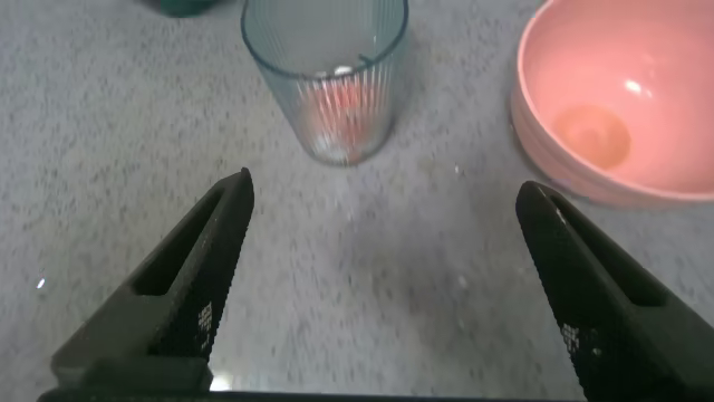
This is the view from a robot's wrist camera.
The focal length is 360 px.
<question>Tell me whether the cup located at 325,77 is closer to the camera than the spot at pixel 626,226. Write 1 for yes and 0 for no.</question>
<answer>1</answer>
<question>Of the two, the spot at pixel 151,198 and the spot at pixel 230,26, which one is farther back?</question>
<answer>the spot at pixel 230,26</answer>
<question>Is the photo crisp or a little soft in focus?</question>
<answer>The photo is a little soft and blurry.</answer>
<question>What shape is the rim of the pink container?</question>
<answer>The rim of the pink container is round.</answer>
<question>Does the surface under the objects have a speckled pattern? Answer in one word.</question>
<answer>Yes</answer>
